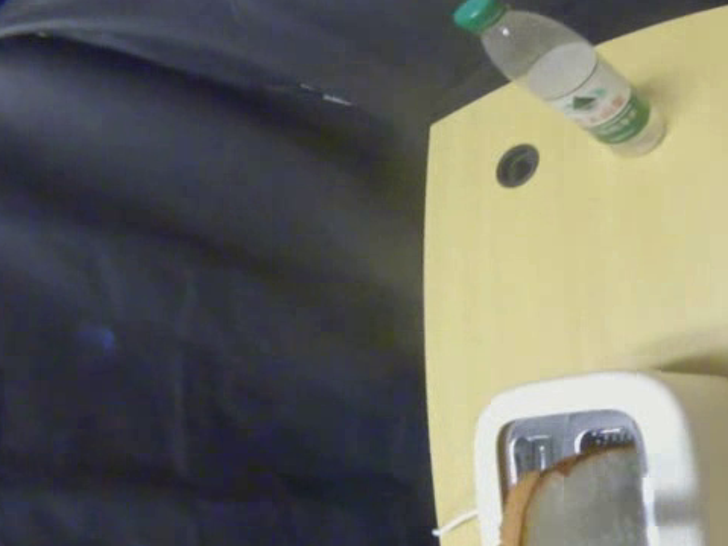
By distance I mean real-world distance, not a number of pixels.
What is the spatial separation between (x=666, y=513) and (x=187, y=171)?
62.9 cm

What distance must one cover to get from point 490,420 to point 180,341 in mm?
462

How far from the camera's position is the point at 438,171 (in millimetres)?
604

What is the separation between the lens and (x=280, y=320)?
2.155 ft

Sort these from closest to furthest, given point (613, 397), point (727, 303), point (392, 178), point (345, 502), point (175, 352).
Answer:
1. point (613, 397)
2. point (727, 303)
3. point (175, 352)
4. point (345, 502)
5. point (392, 178)

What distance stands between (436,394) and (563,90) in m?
0.352

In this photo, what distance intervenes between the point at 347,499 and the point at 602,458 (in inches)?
22.90

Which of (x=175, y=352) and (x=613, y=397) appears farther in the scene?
(x=175, y=352)

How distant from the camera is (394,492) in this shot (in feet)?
2.266

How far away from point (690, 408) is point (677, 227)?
0.758 feet

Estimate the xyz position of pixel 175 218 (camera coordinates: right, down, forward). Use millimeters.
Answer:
(-242, -88, 594)

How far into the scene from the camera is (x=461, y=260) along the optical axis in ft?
1.707

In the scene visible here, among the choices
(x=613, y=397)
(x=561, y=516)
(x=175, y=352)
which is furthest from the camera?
(x=175, y=352)

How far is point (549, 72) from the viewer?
0.300 meters

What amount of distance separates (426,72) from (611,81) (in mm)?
363

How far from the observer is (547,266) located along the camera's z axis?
0.424m

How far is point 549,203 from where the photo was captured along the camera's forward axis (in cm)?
44.4

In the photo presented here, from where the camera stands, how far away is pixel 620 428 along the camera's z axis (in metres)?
0.174

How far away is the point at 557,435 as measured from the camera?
19.9 centimetres

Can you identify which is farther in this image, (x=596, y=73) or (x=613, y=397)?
(x=596, y=73)

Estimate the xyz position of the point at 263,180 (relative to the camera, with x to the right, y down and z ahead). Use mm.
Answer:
(-142, -143, 653)

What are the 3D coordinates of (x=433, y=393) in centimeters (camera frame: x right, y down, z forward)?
(7.1, 14.2, 50.2)

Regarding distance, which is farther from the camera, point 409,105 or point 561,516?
point 409,105
